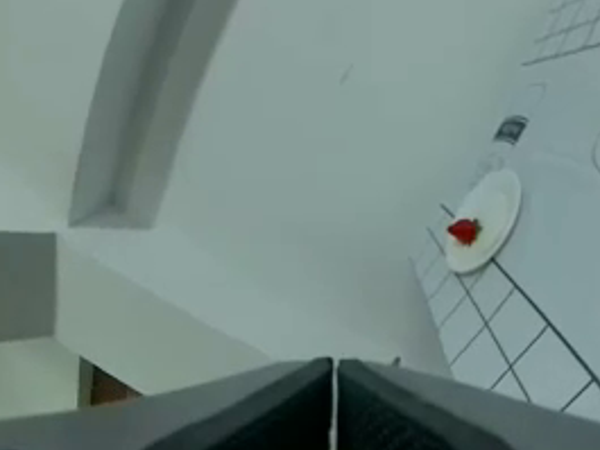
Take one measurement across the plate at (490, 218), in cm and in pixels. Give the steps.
Actual span: about 16.1 cm
Edge pixels: (458, 272), (509, 171)
Span in pixels = sqrt((509 - 458)^2 + (272 - 171)^2) = 113 px
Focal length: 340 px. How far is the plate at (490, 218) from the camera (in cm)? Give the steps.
Depth = focal length * actual span / span in pixels = 340 * 16.1 / 113 = 48.4 cm
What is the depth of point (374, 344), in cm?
83.9
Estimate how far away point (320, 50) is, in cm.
64.4
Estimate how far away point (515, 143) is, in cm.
49.1
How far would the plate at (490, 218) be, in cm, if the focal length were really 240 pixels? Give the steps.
Depth = focal length * actual span / span in pixels = 240 * 16.1 / 113 = 34.2 cm
